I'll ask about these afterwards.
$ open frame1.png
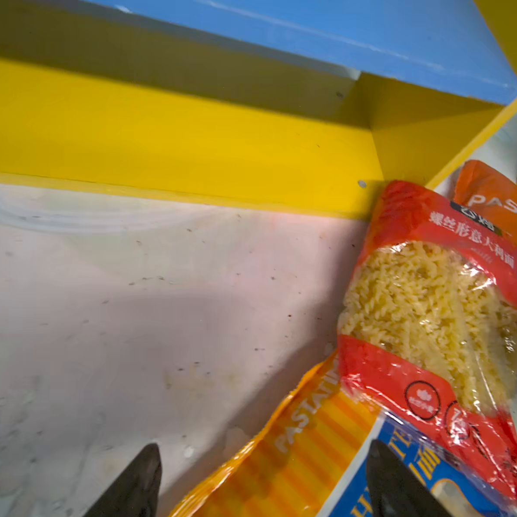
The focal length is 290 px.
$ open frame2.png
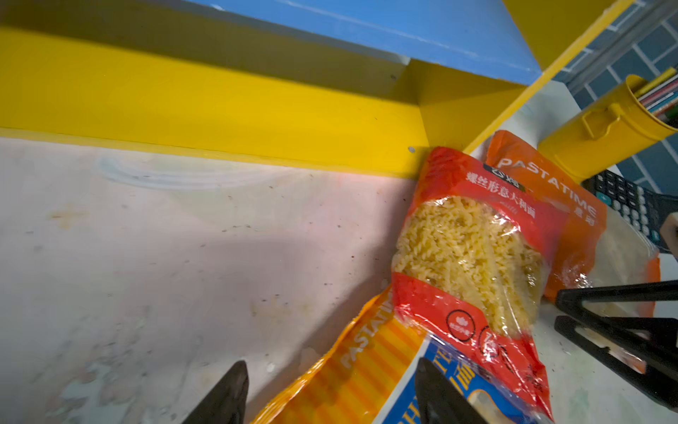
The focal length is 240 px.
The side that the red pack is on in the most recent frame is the right.
